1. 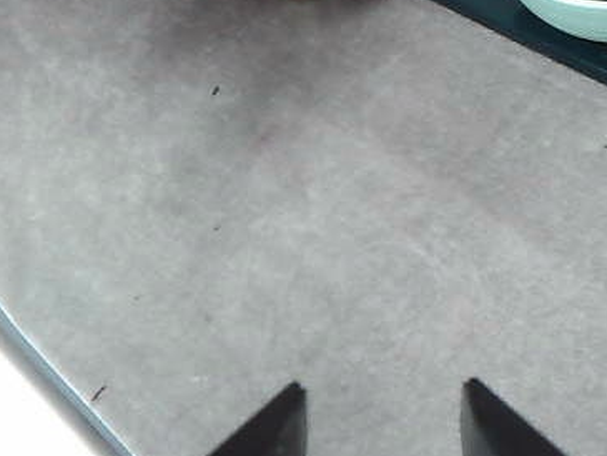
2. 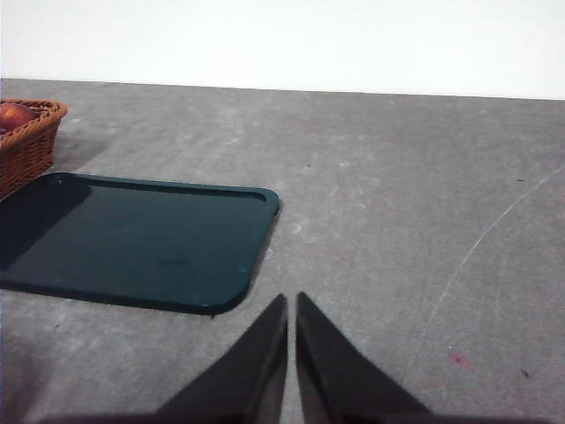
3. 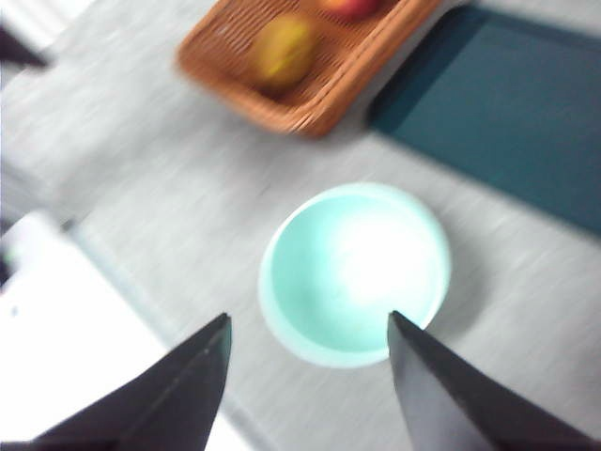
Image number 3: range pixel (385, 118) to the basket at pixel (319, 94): 0.073 m
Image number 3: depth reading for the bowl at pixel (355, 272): 0.327 m
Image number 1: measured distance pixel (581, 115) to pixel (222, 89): 0.181 m
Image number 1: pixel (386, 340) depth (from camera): 0.307 m
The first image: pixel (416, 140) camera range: 0.336 m
